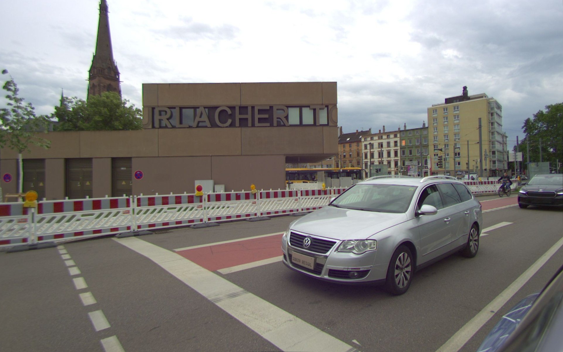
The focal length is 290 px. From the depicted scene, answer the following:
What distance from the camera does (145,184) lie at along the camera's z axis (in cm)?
1884

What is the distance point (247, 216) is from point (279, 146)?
924cm

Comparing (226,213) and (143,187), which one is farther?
(143,187)

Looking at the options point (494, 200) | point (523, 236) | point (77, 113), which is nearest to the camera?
point (523, 236)

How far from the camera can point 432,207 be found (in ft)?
16.4

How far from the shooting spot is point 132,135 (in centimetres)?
1882

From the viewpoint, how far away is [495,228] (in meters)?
8.40

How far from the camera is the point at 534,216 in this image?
430 inches

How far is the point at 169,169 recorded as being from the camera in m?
18.9

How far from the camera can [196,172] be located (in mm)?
18936

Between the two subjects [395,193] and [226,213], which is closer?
[395,193]

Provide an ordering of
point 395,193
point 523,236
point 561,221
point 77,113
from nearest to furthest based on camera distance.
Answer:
point 395,193, point 523,236, point 561,221, point 77,113

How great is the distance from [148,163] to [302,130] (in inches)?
405

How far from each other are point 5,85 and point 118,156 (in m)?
7.45

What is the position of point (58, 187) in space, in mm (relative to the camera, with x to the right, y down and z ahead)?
(-14406, 728, 18653)

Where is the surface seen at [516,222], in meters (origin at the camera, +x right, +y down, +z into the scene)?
(7.54, 1.44, 9.47)

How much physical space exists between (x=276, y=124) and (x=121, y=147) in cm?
1020

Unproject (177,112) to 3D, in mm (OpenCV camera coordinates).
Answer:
(-6805, -4030, 18969)

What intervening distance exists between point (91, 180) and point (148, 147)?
434 centimetres

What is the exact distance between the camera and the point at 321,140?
19.2 m

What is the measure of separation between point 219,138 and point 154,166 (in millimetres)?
4562

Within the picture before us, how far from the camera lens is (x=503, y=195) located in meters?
21.1

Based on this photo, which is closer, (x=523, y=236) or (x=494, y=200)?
(x=523, y=236)
